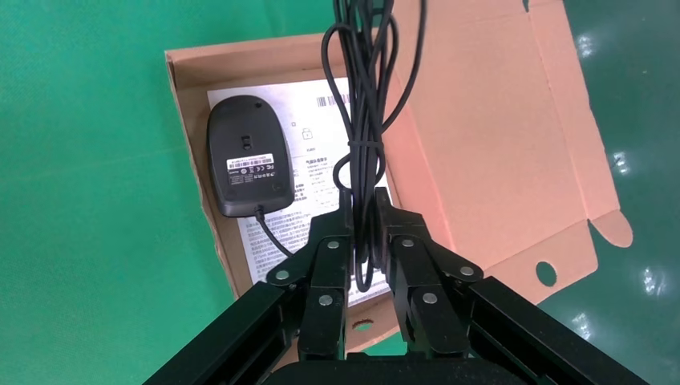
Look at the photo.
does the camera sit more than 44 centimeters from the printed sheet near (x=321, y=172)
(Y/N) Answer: N
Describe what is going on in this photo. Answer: A black robotic gripper is holding a looped bundle of black cable above an open cardboard box. In the box, a black corded mouse lies upside down on a printed white sheet. The box rests on a green surface with its lid folded open to the right.
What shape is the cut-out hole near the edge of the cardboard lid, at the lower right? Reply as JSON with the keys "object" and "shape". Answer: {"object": "hole in cardboard lid", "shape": "round"}
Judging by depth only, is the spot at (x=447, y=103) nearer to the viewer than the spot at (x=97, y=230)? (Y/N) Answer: N
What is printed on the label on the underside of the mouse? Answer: The label has a white strip with small dark text, and below it are small pale lines of text and symbols on the black casing.
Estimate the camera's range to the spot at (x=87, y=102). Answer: Around 25.8 centimeters.
